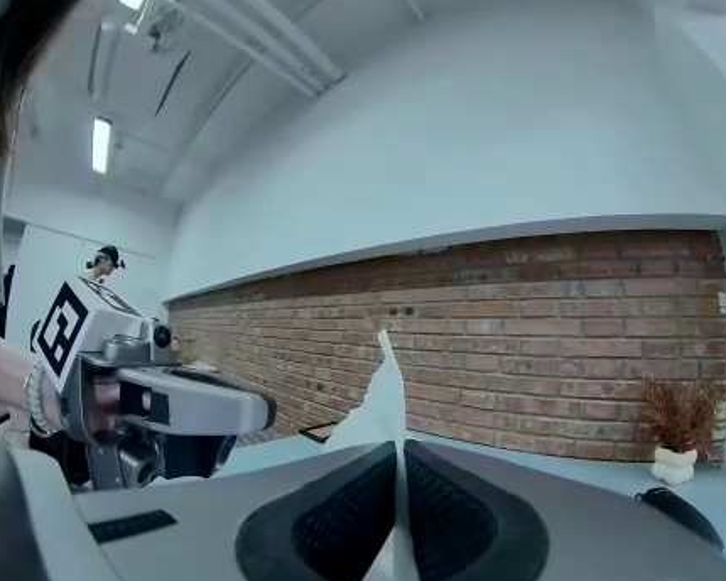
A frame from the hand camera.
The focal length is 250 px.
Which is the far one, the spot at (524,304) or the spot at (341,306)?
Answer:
The spot at (341,306) is further.
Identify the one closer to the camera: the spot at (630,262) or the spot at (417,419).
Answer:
The spot at (630,262) is nearer.
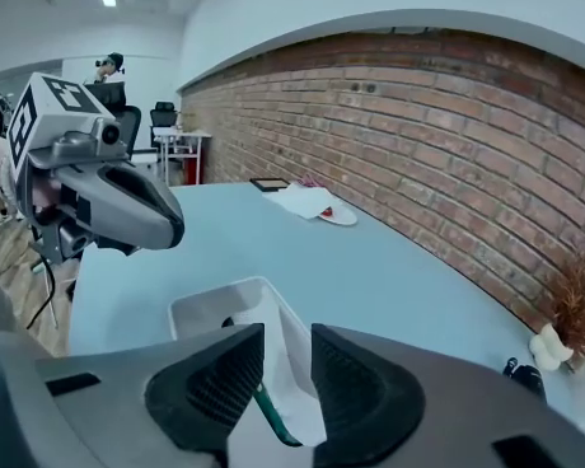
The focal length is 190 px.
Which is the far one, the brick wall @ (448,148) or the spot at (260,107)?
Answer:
The spot at (260,107) is further.
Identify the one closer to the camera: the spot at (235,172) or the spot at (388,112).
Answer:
The spot at (388,112) is nearer.
